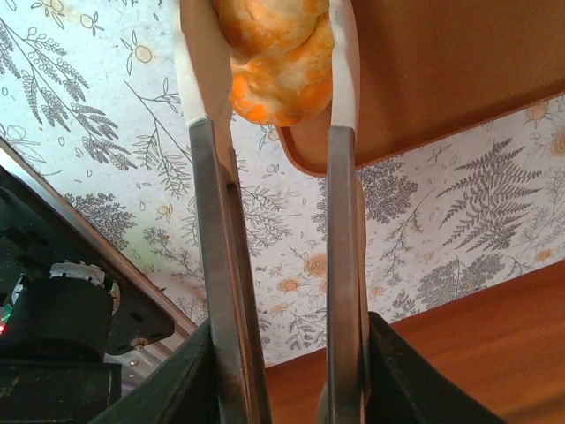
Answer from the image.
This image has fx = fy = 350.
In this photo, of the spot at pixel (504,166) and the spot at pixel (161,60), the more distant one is the spot at pixel (504,166).
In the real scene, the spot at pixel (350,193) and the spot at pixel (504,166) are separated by 10.6 inches, point to point.
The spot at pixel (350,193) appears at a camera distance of 3.3 inches.
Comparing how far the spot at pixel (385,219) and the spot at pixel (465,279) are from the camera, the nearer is the spot at pixel (385,219).
